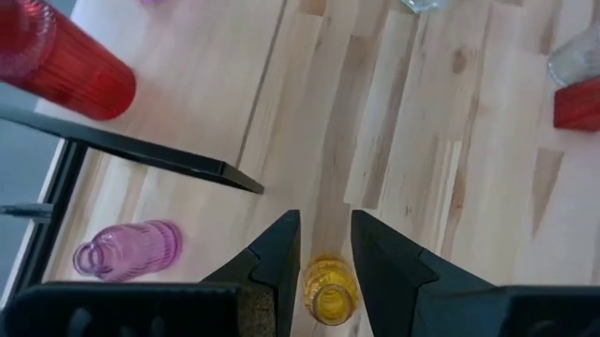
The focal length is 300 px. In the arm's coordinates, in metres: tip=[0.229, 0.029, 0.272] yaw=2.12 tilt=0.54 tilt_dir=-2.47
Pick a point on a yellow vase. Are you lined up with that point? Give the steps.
Yellow vase: pixel (330, 282)
Where the gripper would land: (327, 227)
Gap right in the image ≈ 0.000 m
Gap up in the image ≈ -0.052 m
Image right, in the arm's axes = (cos(yaw), sin(yaw)) = (cos(2.12), sin(2.12)) = (-0.522, 0.853)
Image up, in the arm's axes = (-sin(yaw), cos(yaw)) = (-0.853, -0.522)
Move = gap right × image right + gap up × image up = 0.000 × (-0.522, 0.853) + (-0.052) × (-0.853, -0.522) = (0.044, 0.027) m
Goal = tip + move = (0.229, 0.029) + (0.044, 0.027) = (0.273, 0.056) m
Distance to move = √(0.044² + 0.027²) = 0.052 m
Lined up (within 0.02 m)? 0.052 ≥ 0.02, so no
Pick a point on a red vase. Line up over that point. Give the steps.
Red vase: pixel (57, 65)
Where the gripper would land: (327, 227)
Gap right in the image ≈ -0.176 m
Gap up in the image ≈ 0.105 m
Image right, in the arm's axes = (cos(yaw), sin(yaw)) = (cos(2.12), sin(2.12)) = (-0.522, 0.853)
Image up, in the arm's axes = (-sin(yaw), cos(yaw)) = (-0.853, -0.522)
Move = gap right × image right + gap up × image up = -0.176 × (-0.522, 0.853) + 0.105 × (-0.853, -0.522) = (0.002, -0.205) m
Goal = tip + move = (0.229, 0.029) + (0.002, -0.205) = (0.231, -0.176) m
Distance to move = √(0.002² + (-0.205)²) = 0.205 m
Lined up before moving (within 0.02 m)? 0.205 ≥ 0.02, so no
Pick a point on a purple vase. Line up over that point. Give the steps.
Purple vase: pixel (132, 249)
Where the gripper would land: (327, 227)
Gap right in the image ≈ -0.203 m
Gap up in the image ≈ -0.023 m
Image right, in the arm's axes = (cos(yaw), sin(yaw)) = (cos(2.12), sin(2.12)) = (-0.522, 0.853)
Image up, in the arm's axes = (-sin(yaw), cos(yaw)) = (-0.853, -0.522)
Move = gap right × image right + gap up × image up = -0.203 × (-0.522, 0.853) + (-0.023) × (-0.853, -0.522) = (0.126, -0.161) m
Goal = tip + move = (0.229, 0.029) + (0.126, -0.161) = (0.355, -0.132) m
Distance to move = √(0.126² + (-0.161)²) = 0.204 m
Lined up before moving (within 0.02 m)? 0.204 ≥ 0.02, so no
